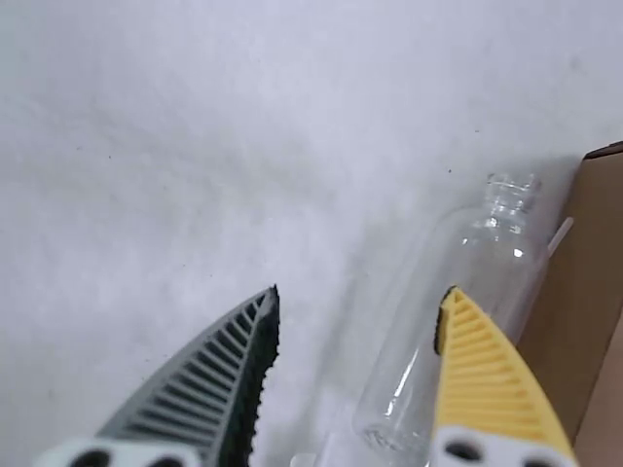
The surface at 604,266: more than 300 mm from the lens or not? Answer in JSON.

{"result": false}

The surface at 22,270: more than 90 mm from the lens or not? Answer in JSON.

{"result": true}

The surface at 504,222: more than 400 mm from the lens or not? Answer in JSON.

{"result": false}

The surface at 24,198: more than 100 mm from the lens or not? Answer in JSON.

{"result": true}

The surface at 210,44: more than 100 mm from the lens or not? Answer in JSON.

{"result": true}

The surface at 387,259: more than 360 mm from the lens or not? Answer in JSON.

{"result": false}

Work out how far the surface at 485,161 is from the camera's viewpoint. (Unit: millimetres) Answer in JSON.

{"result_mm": 178}

Calculate the distance from the surface at 210,44 to the surface at 485,161. (Unit: millimetres) Answer in JSON.

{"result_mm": 118}

